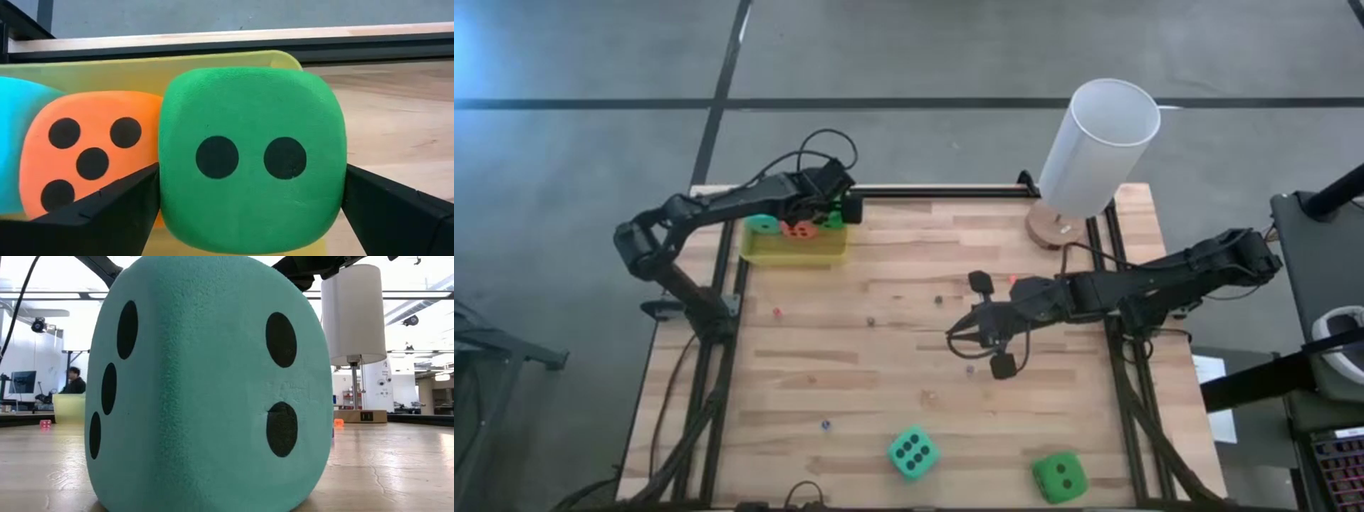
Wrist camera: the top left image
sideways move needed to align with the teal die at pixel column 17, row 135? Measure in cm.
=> Around 12.3 centimeters left.
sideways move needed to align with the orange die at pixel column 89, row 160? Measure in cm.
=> Around 8.0 centimeters left.
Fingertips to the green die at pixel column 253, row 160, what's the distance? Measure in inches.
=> It measures 0.7 inches.
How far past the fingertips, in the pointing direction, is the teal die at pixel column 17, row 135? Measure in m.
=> I'd say 0.015 meters.
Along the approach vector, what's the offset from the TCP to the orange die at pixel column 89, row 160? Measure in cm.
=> 0.6 centimeters ahead.
